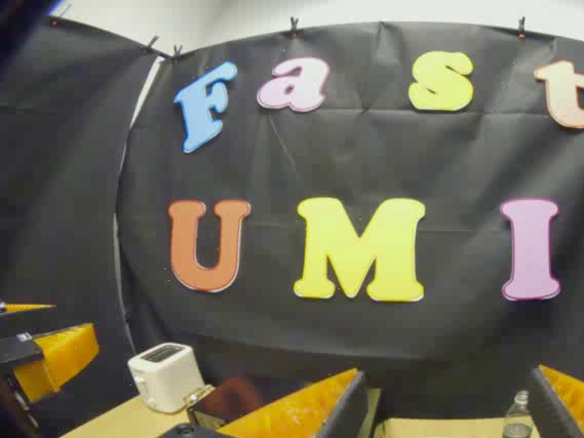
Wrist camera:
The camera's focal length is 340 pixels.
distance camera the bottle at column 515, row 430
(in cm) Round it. 38 centimetres
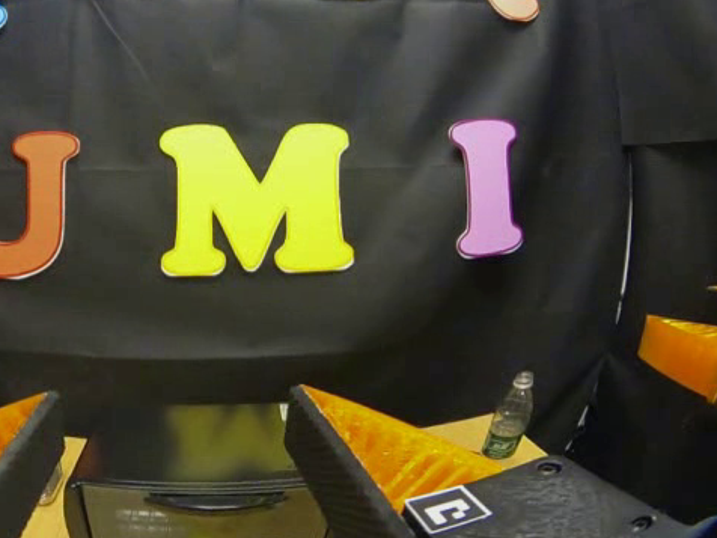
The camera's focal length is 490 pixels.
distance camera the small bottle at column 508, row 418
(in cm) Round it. 63 centimetres
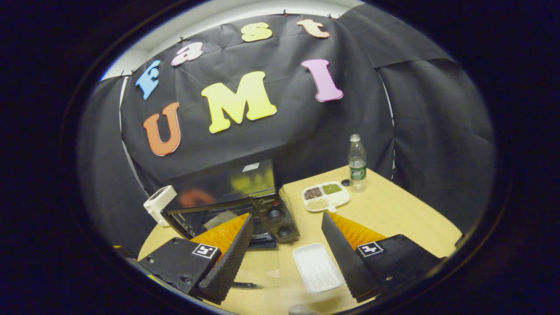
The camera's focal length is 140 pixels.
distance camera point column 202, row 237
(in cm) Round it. 8 centimetres
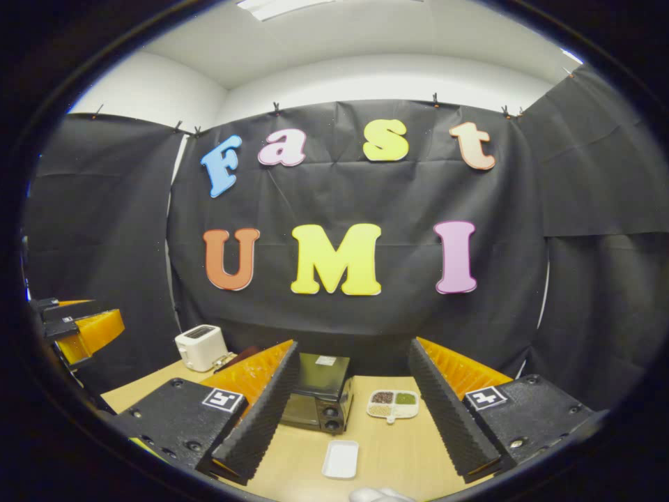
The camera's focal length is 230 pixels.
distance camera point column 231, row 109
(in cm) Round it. 93 centimetres
